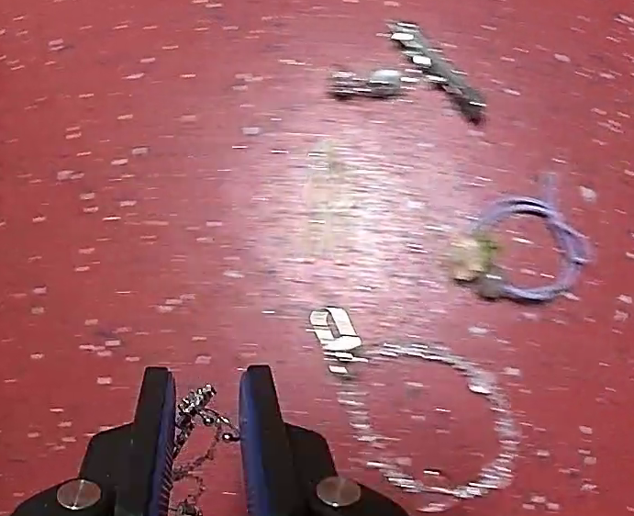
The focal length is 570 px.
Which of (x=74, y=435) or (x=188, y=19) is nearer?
(x=74, y=435)

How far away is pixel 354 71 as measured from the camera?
265mm

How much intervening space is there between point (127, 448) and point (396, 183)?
191 millimetres

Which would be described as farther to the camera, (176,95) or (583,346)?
(176,95)

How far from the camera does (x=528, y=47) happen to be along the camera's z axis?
0.261 metres

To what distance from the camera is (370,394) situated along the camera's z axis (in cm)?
23.3

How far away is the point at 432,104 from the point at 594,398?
153mm

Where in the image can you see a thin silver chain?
(195, 444)

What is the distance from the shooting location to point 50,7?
293 mm

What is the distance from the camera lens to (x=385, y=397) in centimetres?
23.3

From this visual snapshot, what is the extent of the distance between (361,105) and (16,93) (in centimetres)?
19.4

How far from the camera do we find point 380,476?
22.5 centimetres

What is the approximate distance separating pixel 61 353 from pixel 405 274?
163 millimetres

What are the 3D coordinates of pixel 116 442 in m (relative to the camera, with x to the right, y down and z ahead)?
(-0.033, 0.031, 0.087)

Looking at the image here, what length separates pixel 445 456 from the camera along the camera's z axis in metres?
0.225

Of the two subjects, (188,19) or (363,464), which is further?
(188,19)

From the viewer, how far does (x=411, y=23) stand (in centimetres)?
26.8

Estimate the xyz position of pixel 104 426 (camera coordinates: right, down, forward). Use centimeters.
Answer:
(-9.5, 7.8, 23.8)

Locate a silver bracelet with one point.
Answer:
(429, 417)
